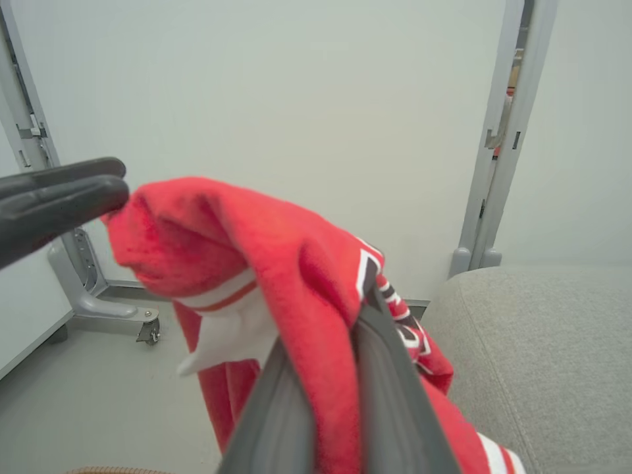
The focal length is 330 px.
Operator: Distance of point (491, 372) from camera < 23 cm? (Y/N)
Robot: N
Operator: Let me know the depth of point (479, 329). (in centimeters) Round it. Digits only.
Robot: 37
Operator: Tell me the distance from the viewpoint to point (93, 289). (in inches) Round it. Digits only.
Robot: 39
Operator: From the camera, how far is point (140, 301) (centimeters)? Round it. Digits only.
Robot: 103
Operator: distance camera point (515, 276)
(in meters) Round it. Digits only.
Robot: 0.44
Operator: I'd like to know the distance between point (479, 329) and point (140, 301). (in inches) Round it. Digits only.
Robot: 39
